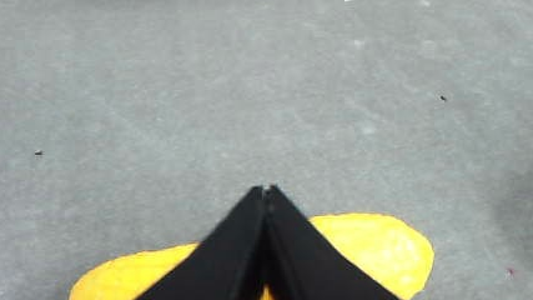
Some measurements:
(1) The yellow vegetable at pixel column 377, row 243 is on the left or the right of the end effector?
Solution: right
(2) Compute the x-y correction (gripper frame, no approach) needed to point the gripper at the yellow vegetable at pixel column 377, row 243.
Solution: right by 3.9 cm, down by 5.1 cm
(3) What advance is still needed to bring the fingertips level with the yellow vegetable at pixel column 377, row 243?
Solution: 6.6 cm
